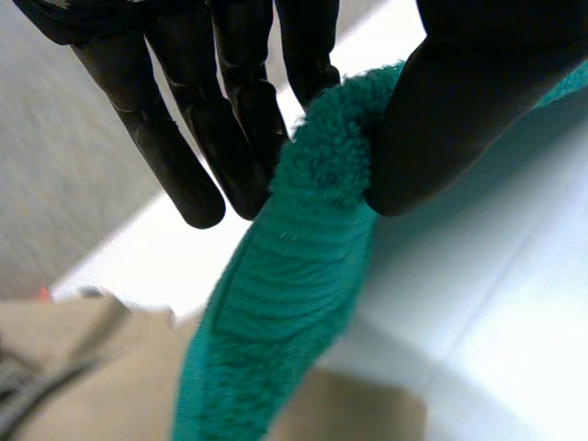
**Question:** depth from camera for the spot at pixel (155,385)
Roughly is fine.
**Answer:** Close to 22 cm.

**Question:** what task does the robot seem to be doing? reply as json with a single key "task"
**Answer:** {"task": "handling a cloth"}

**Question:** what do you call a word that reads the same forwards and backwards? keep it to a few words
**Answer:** a palindrome

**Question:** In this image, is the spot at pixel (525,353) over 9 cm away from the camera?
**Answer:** Yes.

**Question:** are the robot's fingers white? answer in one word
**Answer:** no

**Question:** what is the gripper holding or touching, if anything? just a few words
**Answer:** a fuzzy teal cloth

